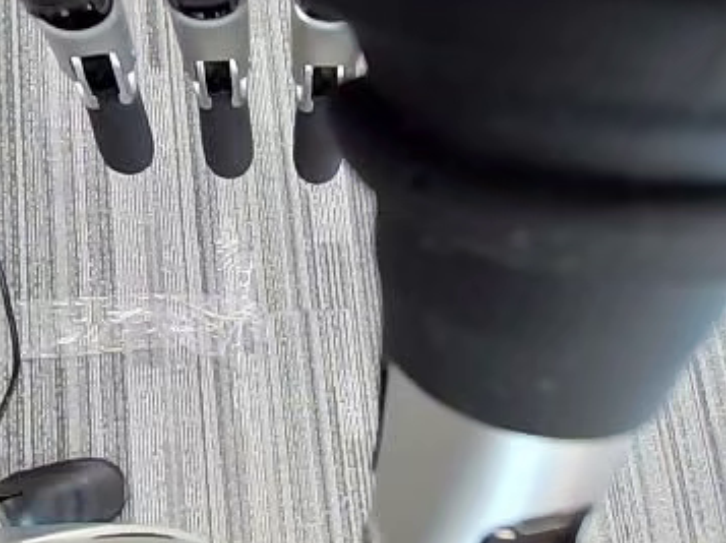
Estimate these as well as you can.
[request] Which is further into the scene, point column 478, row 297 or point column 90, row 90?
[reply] point column 90, row 90
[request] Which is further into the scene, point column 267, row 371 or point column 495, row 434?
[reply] point column 267, row 371
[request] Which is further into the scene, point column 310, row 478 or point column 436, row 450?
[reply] point column 310, row 478
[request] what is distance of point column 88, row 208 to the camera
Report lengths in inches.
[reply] 22.3
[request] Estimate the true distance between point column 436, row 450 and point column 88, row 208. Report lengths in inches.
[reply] 22.3
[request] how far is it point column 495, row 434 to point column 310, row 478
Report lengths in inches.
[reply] 22.6
